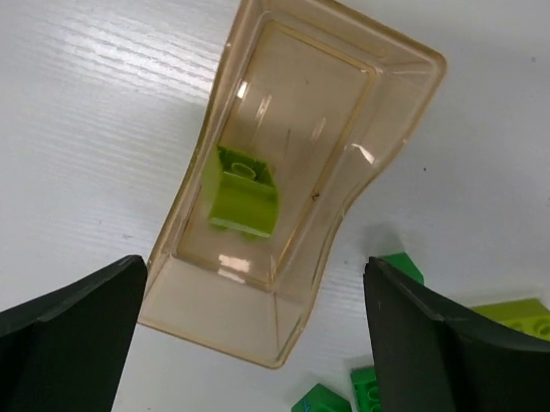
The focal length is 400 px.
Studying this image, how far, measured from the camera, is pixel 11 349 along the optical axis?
0.072 metres

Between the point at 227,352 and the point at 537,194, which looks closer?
the point at 227,352

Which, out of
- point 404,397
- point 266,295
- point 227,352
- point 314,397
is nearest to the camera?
point 404,397

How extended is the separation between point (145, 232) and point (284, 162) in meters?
0.095

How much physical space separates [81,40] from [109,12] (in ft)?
0.067

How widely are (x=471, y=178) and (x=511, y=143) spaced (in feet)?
0.092

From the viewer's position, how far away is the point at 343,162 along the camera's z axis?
227mm

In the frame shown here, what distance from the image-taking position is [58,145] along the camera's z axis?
0.221 metres

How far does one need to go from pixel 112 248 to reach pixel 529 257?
262 millimetres

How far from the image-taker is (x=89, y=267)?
0.246 m

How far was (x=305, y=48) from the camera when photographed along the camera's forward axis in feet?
0.680

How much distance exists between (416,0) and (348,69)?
0.150ft

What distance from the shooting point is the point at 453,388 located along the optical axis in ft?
0.237

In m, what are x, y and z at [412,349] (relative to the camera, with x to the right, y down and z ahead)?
(0.033, 0.034, 0.093)

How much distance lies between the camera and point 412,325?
9.3 cm

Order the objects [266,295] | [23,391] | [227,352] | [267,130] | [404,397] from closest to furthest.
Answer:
1. [23,391]
2. [404,397]
3. [227,352]
4. [267,130]
5. [266,295]

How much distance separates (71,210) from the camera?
0.234 m

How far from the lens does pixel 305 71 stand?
8.30 inches

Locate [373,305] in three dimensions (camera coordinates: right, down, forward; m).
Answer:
(0.033, 0.033, 0.130)

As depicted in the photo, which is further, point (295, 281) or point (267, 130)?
point (295, 281)

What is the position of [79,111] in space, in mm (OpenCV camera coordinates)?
(-108, -52, 215)

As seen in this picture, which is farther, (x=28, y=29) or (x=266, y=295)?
(x=266, y=295)

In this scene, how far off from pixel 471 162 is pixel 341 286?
107 mm
